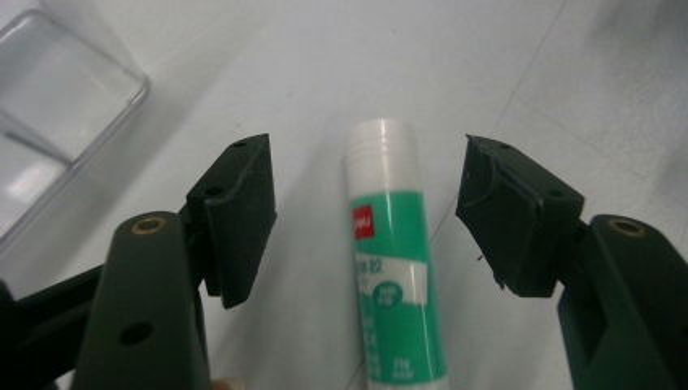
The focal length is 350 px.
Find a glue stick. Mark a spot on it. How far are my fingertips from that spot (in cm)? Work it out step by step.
Where the fingertips would meet: pixel (359, 179), depth ~ 10.8 cm
Glue stick: pixel (403, 343), depth ~ 10.1 cm
Forward = object depth - fingertip depth = 10.1 - 10.8 = -0.7 cm
Right of the fingertips ~ 1.2 cm
Down from the fingertips ~ 4.7 cm
Straight-line distance = sqrt(forward**2 + right**2 + down**2) = sqrt((-0.7)**2 + 1.2**2 + 4.7**2) = 4.9 cm
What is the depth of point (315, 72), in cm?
14.6
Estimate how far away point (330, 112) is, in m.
0.14
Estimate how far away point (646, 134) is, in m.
0.16
